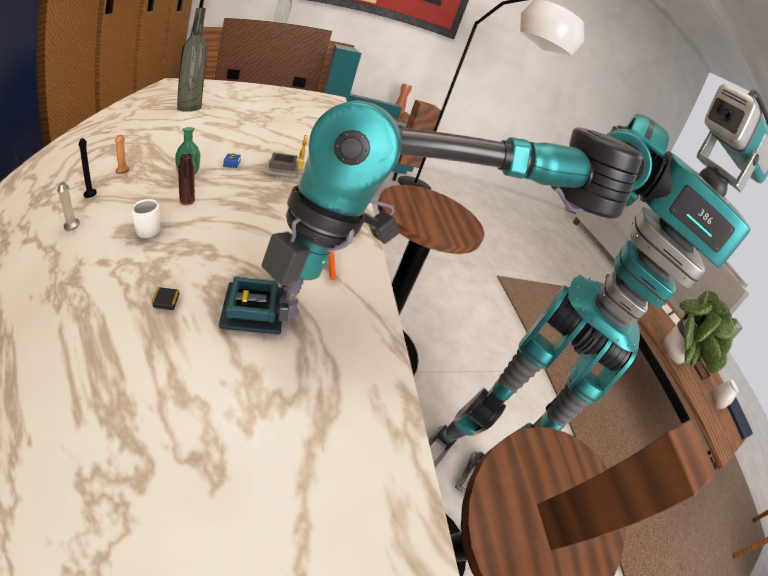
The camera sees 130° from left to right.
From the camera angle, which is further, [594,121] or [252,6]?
[594,121]

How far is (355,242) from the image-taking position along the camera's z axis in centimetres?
48.8

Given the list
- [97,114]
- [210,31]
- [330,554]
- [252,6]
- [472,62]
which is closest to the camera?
[330,554]

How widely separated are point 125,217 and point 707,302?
2.385 meters

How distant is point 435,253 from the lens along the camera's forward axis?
2316 mm

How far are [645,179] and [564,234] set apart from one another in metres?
3.532

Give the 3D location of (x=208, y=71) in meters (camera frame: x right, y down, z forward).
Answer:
(-1.383, -1.706, 2.025)

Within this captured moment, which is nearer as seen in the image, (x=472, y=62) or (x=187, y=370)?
(x=187, y=370)

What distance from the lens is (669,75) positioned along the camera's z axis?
9.084 ft

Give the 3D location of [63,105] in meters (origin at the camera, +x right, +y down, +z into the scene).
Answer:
(-1.520, -0.866, 0.906)

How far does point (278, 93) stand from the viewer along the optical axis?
1.065 metres

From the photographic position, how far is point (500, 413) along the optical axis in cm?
88.6

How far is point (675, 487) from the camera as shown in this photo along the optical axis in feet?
0.509

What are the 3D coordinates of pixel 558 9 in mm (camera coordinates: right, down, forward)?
(1012, -1615, 1295)

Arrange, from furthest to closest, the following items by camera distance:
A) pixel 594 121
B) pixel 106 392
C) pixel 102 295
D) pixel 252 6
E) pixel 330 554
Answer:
pixel 594 121 → pixel 252 6 → pixel 102 295 → pixel 106 392 → pixel 330 554

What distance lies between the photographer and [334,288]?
40.6cm

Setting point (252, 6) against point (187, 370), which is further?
point (252, 6)

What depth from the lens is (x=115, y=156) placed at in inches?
19.35

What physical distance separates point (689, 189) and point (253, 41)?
274.5 cm

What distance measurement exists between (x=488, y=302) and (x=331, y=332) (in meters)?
1.871

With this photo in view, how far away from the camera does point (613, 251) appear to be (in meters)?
3.295

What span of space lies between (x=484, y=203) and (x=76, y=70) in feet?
11.559

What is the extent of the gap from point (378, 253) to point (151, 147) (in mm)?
543
